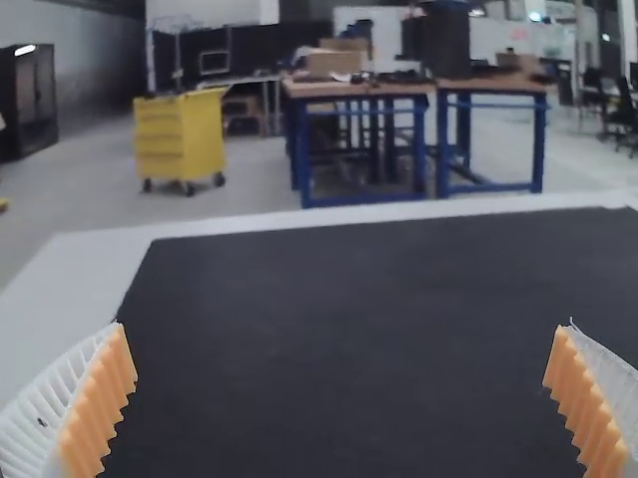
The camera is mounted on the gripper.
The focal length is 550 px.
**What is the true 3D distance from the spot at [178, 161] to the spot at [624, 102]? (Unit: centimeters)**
534.0 cm

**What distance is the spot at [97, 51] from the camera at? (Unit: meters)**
7.418 m

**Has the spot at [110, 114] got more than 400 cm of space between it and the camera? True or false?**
true

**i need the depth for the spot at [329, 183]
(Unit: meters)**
4.310 m

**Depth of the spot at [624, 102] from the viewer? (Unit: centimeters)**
593.6 cm

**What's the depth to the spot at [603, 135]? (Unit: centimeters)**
647.2 cm

